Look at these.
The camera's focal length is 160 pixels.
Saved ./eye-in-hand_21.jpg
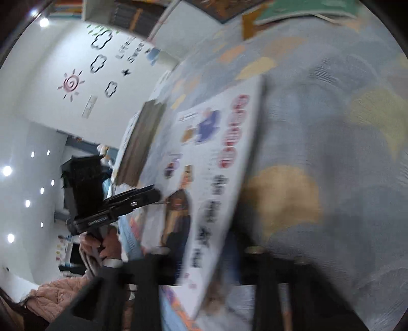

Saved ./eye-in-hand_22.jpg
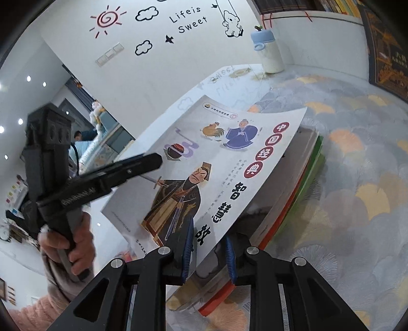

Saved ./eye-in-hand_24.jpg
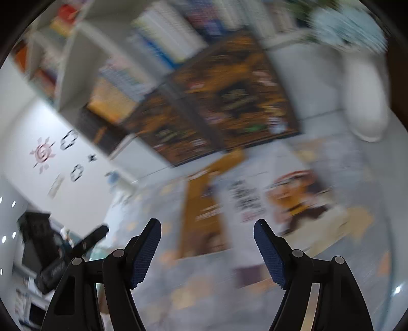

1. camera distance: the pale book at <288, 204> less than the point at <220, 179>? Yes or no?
Yes
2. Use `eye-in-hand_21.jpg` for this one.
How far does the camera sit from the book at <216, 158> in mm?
149 millimetres
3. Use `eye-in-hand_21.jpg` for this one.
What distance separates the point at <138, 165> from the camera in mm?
363 millimetres
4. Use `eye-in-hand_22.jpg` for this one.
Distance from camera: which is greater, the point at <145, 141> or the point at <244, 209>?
The point at <145, 141>
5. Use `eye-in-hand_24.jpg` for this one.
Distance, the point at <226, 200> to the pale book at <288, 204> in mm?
121 millimetres
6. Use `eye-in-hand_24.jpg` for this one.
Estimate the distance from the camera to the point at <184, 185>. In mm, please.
423 millimetres
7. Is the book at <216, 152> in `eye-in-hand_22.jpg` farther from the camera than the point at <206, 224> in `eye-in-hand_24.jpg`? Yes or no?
No
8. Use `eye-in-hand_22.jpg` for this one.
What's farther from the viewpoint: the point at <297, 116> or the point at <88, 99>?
The point at <88, 99>
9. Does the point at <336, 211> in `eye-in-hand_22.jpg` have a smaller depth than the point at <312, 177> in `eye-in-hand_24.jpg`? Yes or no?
Yes
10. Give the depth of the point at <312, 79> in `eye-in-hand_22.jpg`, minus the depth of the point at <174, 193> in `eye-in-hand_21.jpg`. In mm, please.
61 millimetres
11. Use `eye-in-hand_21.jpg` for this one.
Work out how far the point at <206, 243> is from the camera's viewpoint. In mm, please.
129 millimetres
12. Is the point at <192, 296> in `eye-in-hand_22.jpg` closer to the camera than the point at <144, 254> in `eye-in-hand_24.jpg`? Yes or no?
No
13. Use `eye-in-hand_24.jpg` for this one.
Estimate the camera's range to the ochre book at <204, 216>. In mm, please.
300 millimetres
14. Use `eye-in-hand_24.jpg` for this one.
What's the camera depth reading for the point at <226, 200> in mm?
295 millimetres
